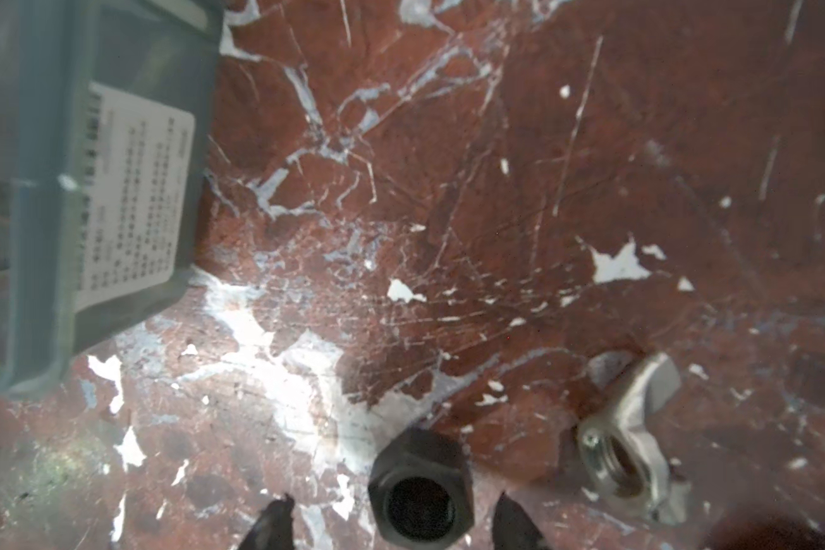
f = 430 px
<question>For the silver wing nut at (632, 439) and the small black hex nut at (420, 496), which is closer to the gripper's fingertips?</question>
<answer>small black hex nut</answer>
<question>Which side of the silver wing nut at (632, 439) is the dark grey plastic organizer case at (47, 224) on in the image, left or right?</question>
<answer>left</answer>
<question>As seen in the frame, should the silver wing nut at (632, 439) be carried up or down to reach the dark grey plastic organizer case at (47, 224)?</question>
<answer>up</answer>
